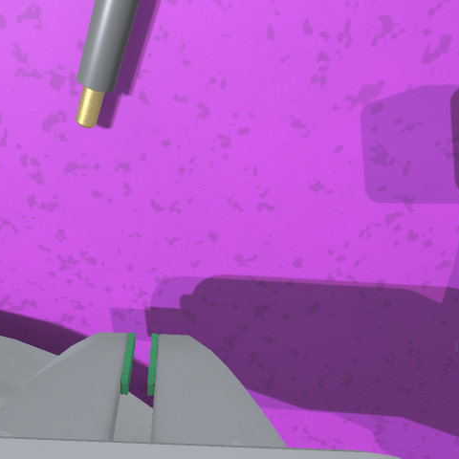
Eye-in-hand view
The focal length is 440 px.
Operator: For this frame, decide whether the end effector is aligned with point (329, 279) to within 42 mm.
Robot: no
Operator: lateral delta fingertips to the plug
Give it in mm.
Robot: left by 9
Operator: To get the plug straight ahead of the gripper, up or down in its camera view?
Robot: up
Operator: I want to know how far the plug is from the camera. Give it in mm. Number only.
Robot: 101
